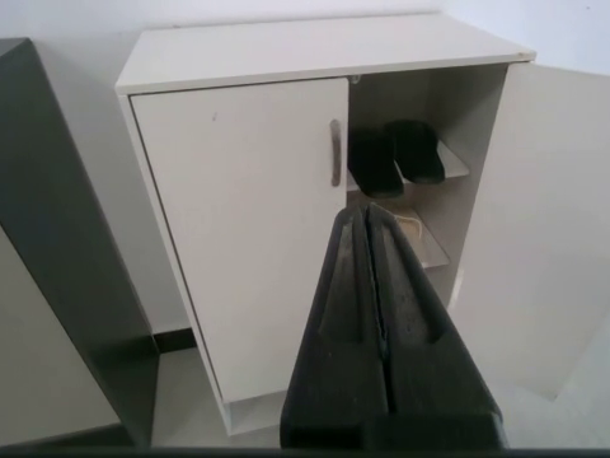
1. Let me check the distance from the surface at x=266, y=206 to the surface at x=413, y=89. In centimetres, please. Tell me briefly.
roughly 41.4 cm
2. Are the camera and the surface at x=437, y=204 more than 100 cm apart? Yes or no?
No
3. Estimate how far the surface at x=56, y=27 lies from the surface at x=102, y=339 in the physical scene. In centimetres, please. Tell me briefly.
roughly 49.6 cm
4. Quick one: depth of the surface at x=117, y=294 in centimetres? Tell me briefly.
Depth: 83.2 cm.
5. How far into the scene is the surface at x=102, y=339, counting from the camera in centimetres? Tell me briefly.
Roughly 72.9 cm from the viewpoint.
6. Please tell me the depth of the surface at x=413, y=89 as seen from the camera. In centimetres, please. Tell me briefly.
77.5 cm.
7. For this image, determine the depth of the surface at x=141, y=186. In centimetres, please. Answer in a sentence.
It's about 80.2 cm away.
